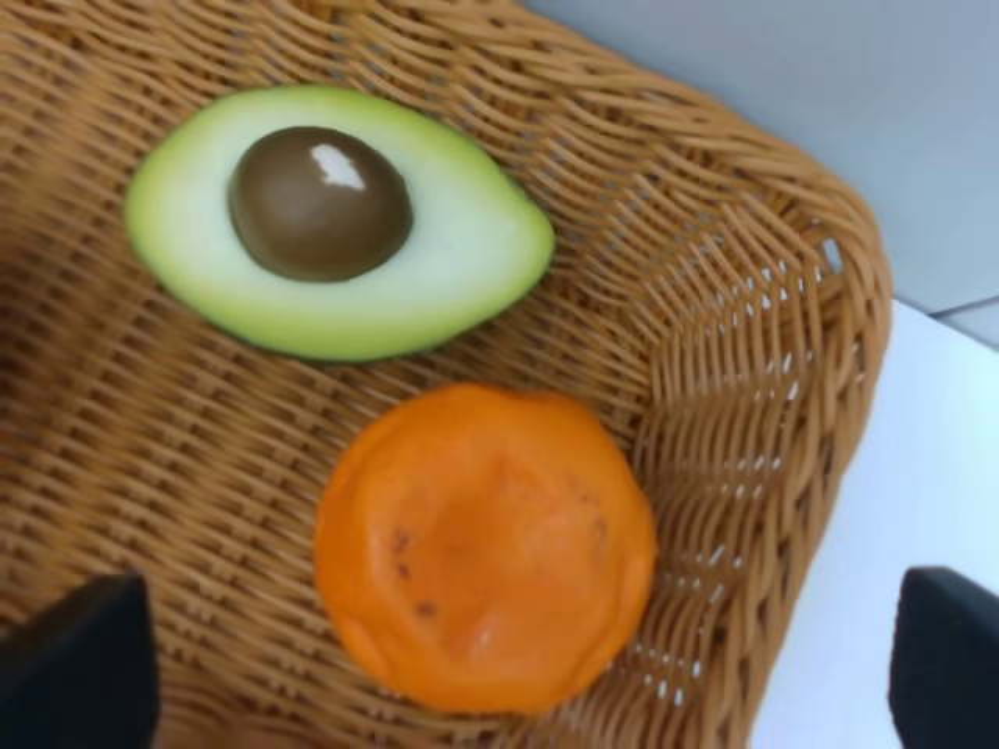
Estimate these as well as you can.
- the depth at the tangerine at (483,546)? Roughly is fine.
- Looks like 19 centimeters.
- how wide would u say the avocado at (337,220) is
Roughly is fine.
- roughly 8 centimeters
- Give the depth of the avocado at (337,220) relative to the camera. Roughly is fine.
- Estimated at 20 centimeters.
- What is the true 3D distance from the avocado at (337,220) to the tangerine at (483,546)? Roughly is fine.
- roughly 7 centimeters
